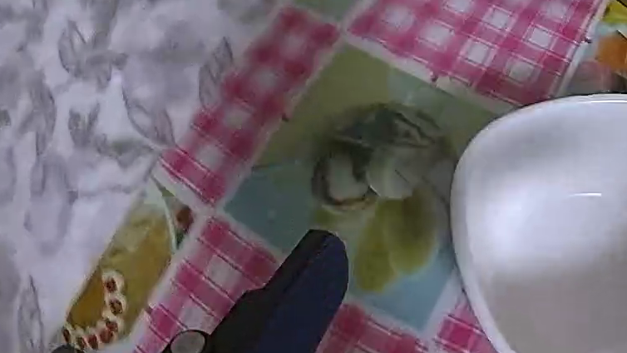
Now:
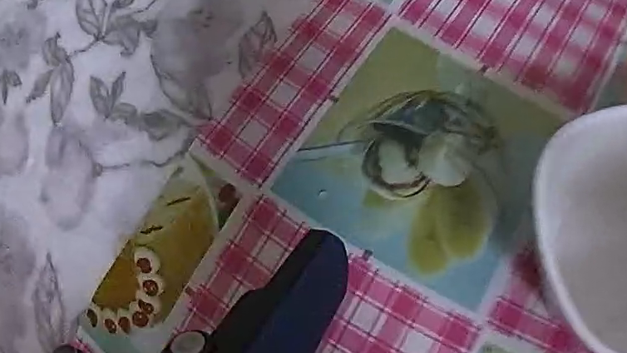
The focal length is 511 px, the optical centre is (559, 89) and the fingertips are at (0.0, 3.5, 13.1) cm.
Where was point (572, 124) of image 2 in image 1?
[502, 121]
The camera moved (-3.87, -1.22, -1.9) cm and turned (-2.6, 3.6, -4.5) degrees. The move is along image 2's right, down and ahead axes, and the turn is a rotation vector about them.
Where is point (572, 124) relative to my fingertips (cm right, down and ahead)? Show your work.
Same point in image 1: (502, 121)
Lens distortion: small
Without the rotation = (502, 121) rotated by (2.6, -3.6, 4.5) degrees = (468, 92)
Disparity in x = 468 − 572 = -104 px
Pixels from centre = 468 − 559 = -91 px
Depth = (focal length × move right − pixels from centre × move ahead) / disparity = (511 × (-3.87) − (-91) × (-1.9)) / (-104) = (-1977.57 − 172.9) / (-104) = -2150.47 / (-104) = 20.7 cm
Right of the camera = (x − centre x) × depth / focal length = (572 − 559) × 20.7 / 511 = 0.5 cm
Down from the camera = (y − centre y) × depth / focal length = (124 − 89) × 20.7 / 511 = 1.4 cm
Offset = (right, down, depth) − fingertips = (0.5, 1.4, 20.7) − (0.0, 3.5, 13.1) = (0.5, -2.1, 7.6) cm
Between the fingers? no
